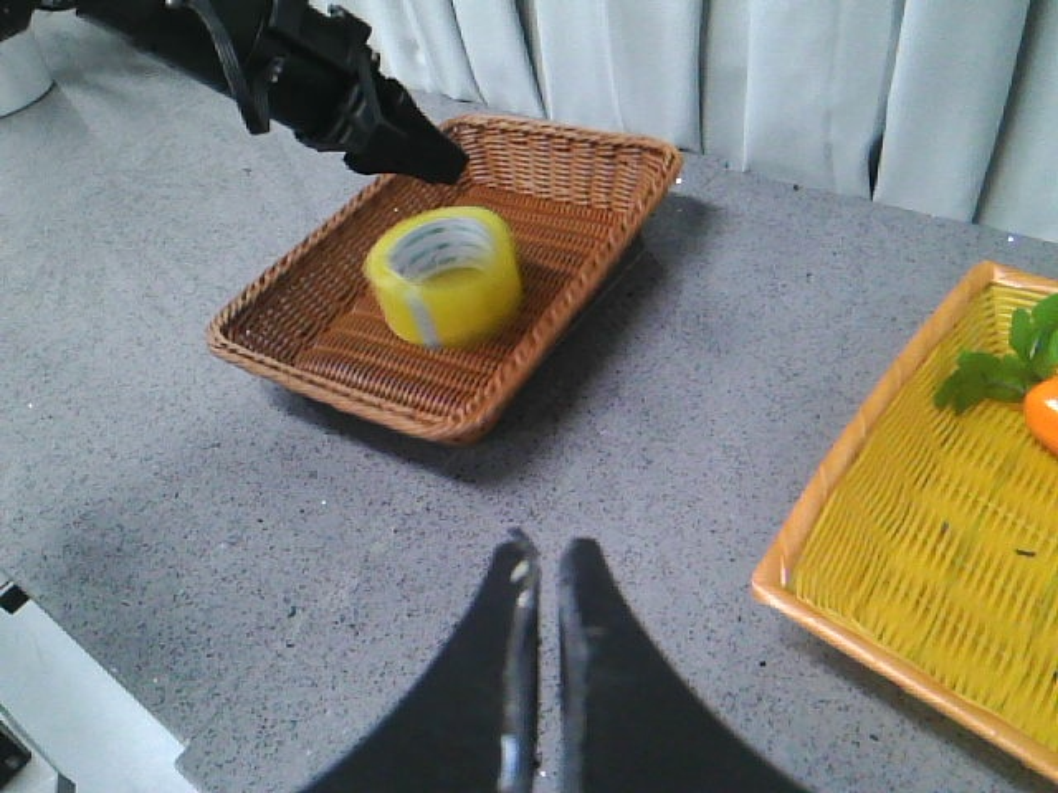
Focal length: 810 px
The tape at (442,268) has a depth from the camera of 60.7 centimeters.
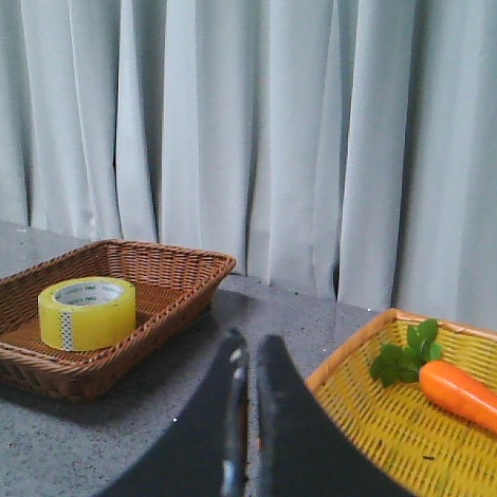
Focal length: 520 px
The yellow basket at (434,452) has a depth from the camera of 44.4 centimeters.
